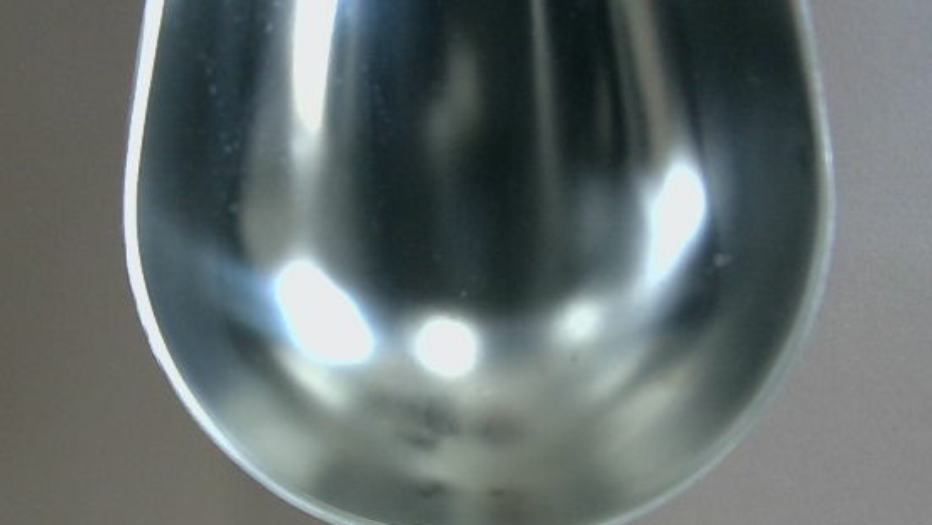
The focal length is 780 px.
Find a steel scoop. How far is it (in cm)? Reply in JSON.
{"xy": [480, 189], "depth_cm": 15.0}
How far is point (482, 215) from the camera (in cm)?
15.0
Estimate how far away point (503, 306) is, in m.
0.15
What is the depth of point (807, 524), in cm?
29.6
